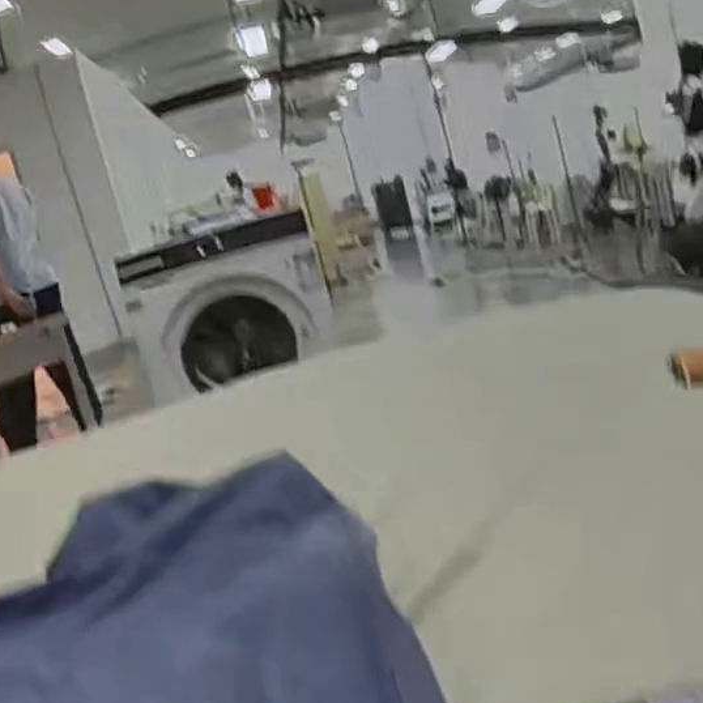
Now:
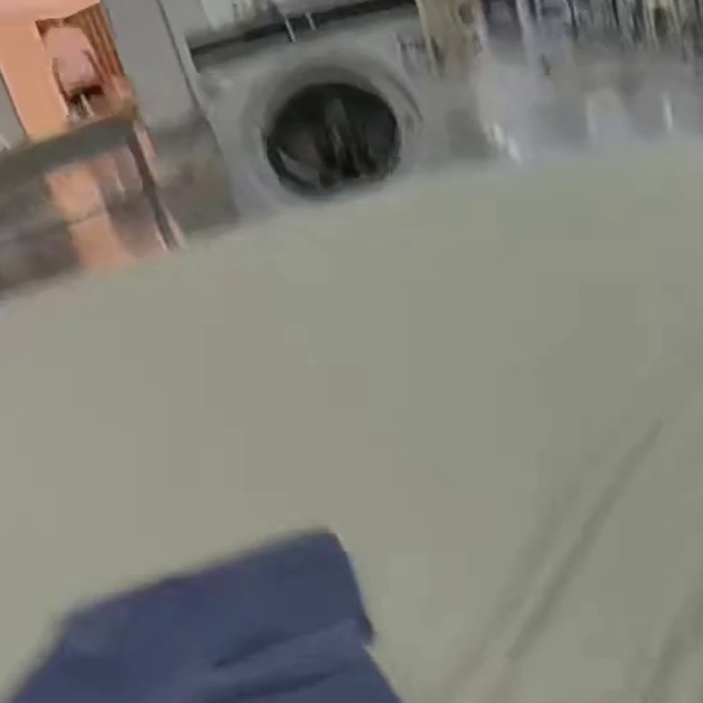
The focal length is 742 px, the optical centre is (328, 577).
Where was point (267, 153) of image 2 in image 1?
[184, 365]
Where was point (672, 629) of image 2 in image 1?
[432, 540]
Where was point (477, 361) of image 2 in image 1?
[327, 450]
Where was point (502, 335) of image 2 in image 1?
[347, 436]
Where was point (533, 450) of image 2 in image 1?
[358, 484]
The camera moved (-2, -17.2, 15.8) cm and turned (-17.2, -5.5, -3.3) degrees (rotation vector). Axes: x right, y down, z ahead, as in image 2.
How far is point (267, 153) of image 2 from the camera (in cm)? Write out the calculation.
In image 1: (184, 365)
Lens distortion: too large to triangulate
Depth by eye ≈ 175.0 cm
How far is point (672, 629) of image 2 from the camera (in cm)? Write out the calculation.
In image 1: (432, 540)
Lens distortion: too large to triangulate
Depth by eye ≈ 26.9 cm
